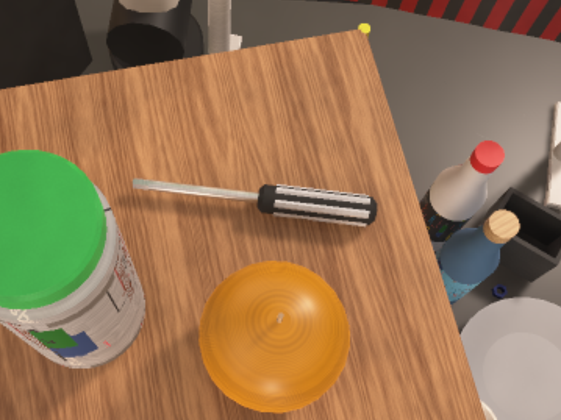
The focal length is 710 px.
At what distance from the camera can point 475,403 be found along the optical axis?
1.322 ft

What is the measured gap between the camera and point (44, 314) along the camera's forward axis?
0.274 m

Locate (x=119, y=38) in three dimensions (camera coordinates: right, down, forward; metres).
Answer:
(-0.205, -0.219, 0.909)

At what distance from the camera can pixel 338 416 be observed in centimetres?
39.4

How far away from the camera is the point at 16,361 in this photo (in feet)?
1.280

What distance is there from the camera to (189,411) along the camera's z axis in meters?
0.388

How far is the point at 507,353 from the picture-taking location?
90.8 centimetres

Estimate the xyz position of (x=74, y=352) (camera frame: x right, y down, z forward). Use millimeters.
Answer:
(-101, 70, 341)

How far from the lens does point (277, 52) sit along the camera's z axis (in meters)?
0.478

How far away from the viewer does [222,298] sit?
35.1 cm

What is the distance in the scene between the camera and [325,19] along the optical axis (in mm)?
1077
